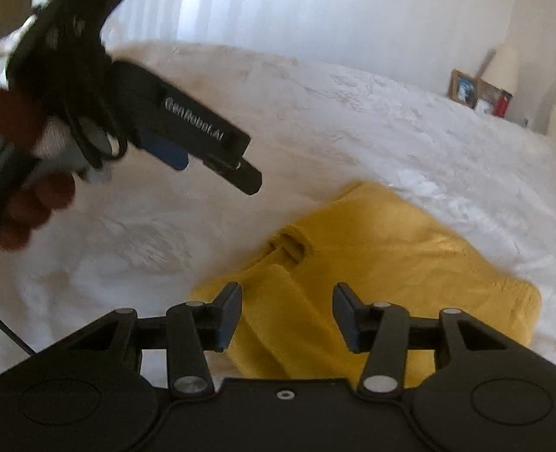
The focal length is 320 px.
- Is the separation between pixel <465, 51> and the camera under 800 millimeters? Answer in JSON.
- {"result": false}
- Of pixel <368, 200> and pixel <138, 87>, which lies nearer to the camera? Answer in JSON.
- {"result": "pixel <138, 87>"}
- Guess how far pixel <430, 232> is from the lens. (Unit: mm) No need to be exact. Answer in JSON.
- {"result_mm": 263}
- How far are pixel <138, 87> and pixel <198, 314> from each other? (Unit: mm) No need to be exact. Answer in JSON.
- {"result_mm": 99}
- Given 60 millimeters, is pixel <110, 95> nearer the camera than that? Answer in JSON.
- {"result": false}
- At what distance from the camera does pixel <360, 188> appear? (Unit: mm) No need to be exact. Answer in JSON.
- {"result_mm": 293}
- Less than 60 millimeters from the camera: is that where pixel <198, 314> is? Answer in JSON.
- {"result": false}
